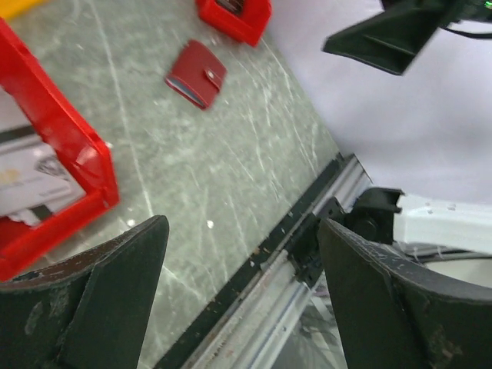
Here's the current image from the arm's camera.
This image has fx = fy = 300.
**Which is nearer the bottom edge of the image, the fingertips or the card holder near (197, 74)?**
the fingertips

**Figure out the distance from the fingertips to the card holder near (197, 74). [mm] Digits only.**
360

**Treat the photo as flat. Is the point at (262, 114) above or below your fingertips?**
above

